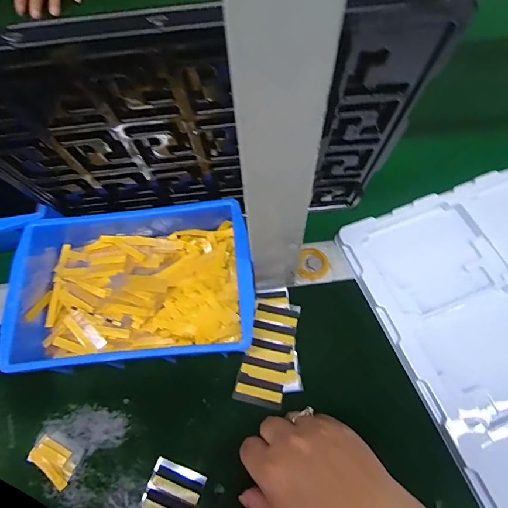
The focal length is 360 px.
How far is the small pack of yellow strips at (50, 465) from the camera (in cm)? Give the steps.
Opposite edges: (36, 443), (70, 477)
Real span ≈ 4.0 cm
Span in the image = sqrt((70 - 36)^2 + (477 - 443)^2) = 48 px
Distance from the camera = focal length * real span / span in the image = 360 * 4.0 / 48 = 30.0 cm
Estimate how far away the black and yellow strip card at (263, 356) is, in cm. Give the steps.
Opposite edges: (286, 289), (259, 406)
Real span ≈ 10.9 cm
Span in the image = sqrt((286 - 259)^2 + (406 - 289)^2) = 120 px
Distance from the camera = focal length * real span / span in the image = 360 * 10.9 / 120 = 32.7 cm
